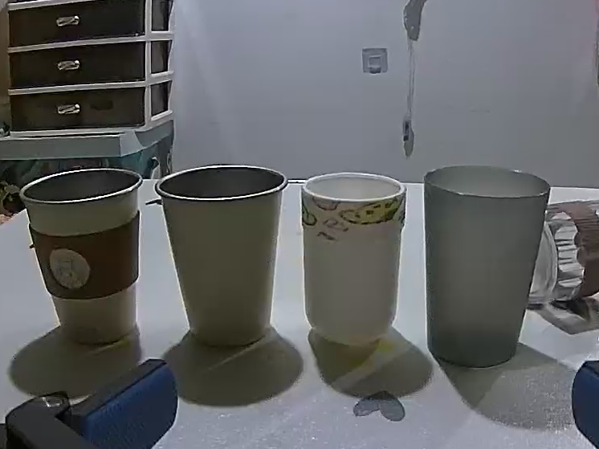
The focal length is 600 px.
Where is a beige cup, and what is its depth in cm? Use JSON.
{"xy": [83, 214], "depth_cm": 32.1}
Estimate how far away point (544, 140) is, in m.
1.320
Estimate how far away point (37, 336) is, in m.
0.359
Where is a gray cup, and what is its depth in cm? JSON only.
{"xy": [485, 217], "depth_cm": 32.1}
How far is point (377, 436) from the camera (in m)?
0.290
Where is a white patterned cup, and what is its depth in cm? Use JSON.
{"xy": [351, 214], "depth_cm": 33.5}
